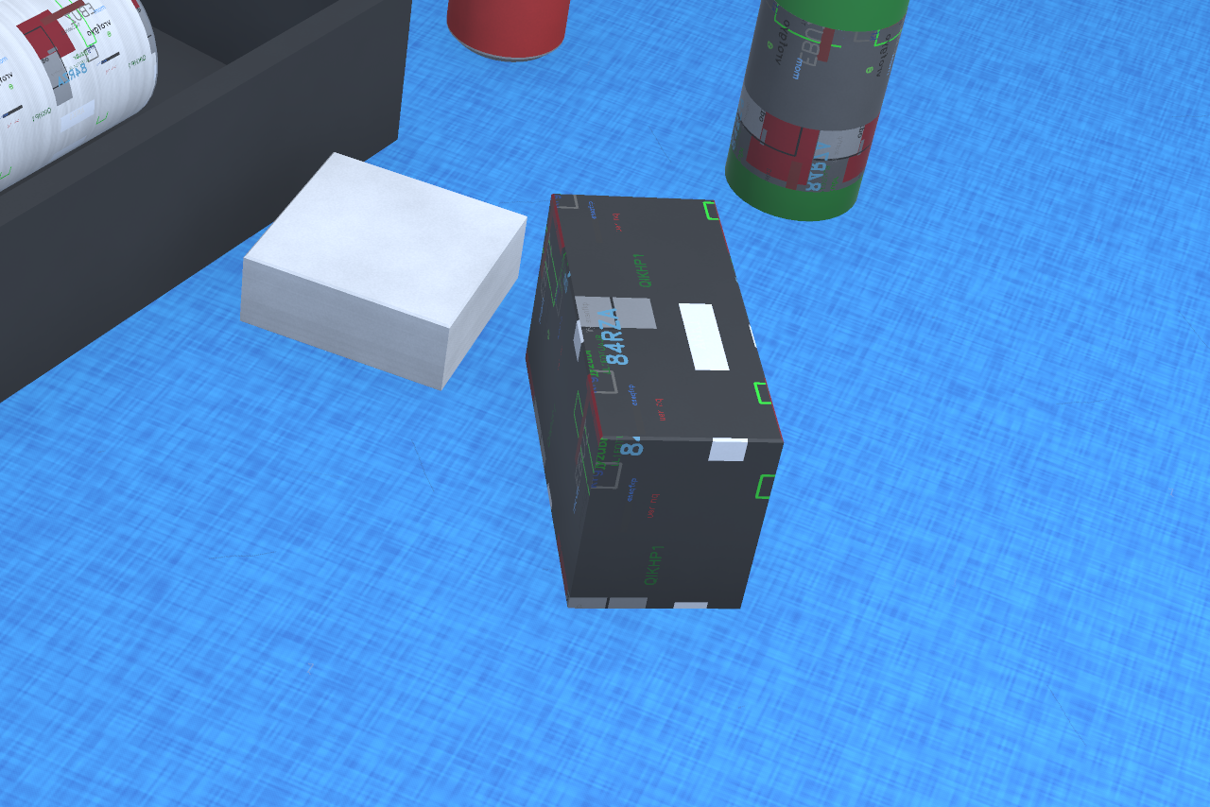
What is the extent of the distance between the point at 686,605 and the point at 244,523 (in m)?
0.151

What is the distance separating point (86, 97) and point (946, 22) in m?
0.429

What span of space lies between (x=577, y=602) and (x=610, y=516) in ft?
0.131

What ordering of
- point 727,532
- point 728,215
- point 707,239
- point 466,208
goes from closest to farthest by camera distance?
point 727,532 < point 707,239 < point 466,208 < point 728,215

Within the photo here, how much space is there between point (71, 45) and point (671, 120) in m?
0.266

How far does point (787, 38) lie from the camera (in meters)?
0.906

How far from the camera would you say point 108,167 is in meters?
0.790

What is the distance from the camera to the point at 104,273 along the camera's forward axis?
818mm

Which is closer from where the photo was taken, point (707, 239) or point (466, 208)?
point (707, 239)

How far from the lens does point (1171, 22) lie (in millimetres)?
1129

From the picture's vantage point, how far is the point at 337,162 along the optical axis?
88.5 cm

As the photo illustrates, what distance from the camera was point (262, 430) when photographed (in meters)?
0.810

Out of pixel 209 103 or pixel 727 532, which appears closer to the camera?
pixel 727 532

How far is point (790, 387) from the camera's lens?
87.1cm

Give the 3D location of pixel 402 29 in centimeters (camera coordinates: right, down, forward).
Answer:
(-8.1, -14.9, 91.8)

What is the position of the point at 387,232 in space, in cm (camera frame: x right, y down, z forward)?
(-8.1, -6.3, 85.5)

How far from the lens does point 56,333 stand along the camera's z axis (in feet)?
2.657

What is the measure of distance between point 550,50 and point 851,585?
0.330m

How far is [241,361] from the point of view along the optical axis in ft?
2.743

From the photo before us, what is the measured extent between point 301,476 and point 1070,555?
27.3 cm

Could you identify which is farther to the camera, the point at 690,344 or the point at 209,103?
the point at 209,103

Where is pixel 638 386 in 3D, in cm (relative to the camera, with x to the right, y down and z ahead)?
(1.1, -0.6, 73.7)

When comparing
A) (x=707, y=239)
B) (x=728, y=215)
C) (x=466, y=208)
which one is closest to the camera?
(x=707, y=239)
